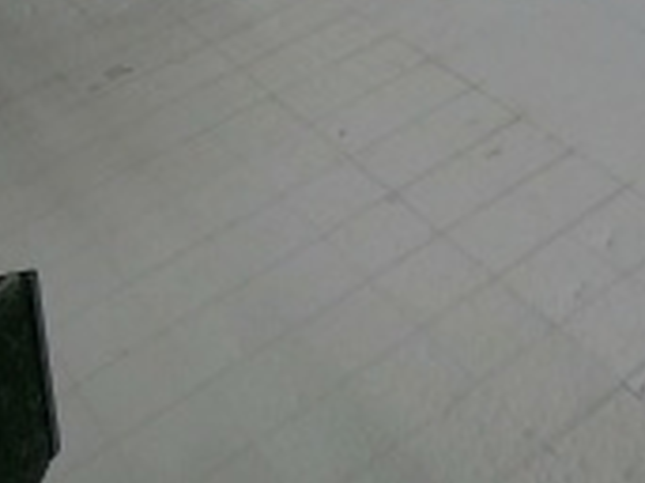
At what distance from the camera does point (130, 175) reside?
0.237m

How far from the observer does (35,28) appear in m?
0.297

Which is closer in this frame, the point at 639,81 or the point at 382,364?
the point at 382,364

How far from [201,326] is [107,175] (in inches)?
2.61

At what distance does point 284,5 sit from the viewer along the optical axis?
29.2cm

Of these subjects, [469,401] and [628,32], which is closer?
[469,401]

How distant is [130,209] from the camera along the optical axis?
227mm

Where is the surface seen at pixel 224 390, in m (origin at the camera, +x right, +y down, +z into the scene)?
(-0.022, 0.034, 0.184)

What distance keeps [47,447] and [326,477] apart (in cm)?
8.2

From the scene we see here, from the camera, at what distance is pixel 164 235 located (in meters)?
0.219

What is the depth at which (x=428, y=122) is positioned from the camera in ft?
0.788

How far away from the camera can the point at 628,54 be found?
254 mm

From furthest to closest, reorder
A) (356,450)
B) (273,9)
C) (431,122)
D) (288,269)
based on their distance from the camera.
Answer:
(273,9), (431,122), (288,269), (356,450)

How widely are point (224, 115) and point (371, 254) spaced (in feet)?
0.245

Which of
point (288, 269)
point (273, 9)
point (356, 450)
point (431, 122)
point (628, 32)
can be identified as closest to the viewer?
point (356, 450)

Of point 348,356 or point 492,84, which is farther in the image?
point 492,84

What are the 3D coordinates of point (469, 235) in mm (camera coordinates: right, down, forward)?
(37, -1, 209)

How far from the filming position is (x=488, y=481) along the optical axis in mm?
163

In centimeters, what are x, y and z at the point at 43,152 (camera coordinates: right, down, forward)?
(-8.4, -2.7, 24.8)

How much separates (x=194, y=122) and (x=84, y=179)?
37 mm

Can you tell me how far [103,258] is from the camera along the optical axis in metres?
0.215

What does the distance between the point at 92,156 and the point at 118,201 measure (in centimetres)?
2.4

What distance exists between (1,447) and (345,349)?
111 millimetres
